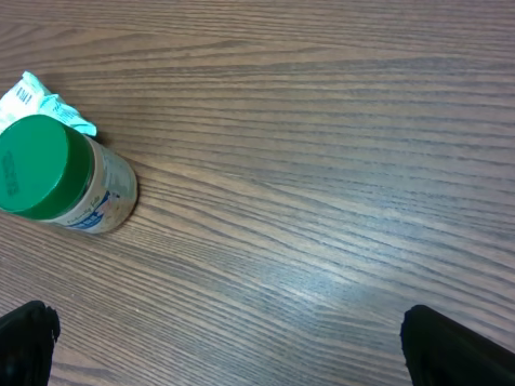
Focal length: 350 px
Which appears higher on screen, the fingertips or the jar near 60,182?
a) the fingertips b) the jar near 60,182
b
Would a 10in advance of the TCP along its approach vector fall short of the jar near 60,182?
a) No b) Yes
a
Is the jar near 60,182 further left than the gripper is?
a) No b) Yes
b
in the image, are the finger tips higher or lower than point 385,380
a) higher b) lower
a
